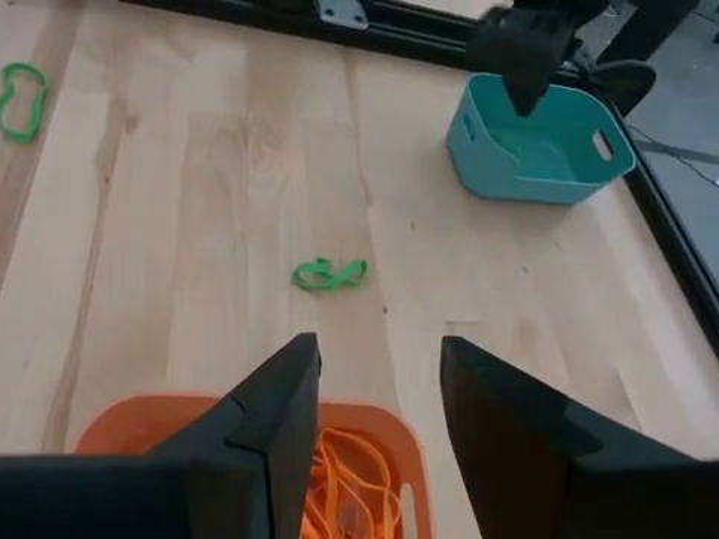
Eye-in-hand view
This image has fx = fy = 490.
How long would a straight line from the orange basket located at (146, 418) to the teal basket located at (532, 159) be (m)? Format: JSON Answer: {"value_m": 0.421}
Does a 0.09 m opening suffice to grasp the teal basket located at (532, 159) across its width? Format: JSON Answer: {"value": false}
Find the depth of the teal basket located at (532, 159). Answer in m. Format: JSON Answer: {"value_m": 0.479}
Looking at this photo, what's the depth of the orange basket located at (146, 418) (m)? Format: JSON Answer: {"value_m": 0.222}
